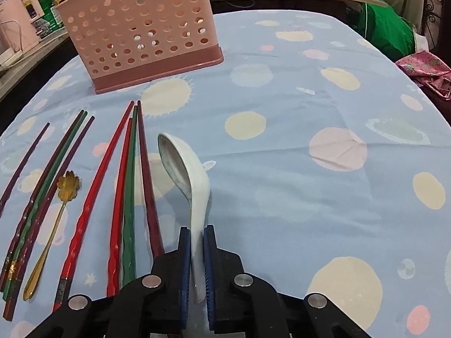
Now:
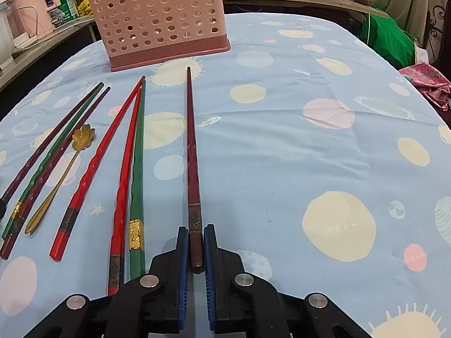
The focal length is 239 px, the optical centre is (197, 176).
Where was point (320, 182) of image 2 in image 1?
[327, 247]
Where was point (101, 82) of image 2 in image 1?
[83, 111]
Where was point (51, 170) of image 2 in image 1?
[40, 225]
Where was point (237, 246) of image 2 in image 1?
hidden
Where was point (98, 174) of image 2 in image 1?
[88, 235]
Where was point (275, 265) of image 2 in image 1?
out of view
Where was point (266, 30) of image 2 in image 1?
[262, 32]
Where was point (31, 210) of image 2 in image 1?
[26, 272]
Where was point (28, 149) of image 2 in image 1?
[17, 193]
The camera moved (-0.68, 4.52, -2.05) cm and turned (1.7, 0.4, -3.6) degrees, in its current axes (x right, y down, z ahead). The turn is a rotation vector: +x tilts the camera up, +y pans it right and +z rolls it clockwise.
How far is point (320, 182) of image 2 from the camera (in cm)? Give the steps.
Same point in image 1: (327, 247)
Lens distortion: too large to triangulate
Depth by eye ≈ 13.8 cm
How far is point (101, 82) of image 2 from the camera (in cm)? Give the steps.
Same point in image 1: (83, 111)
Lens distortion: too large to triangulate
Depth by eye ≈ 29.8 cm
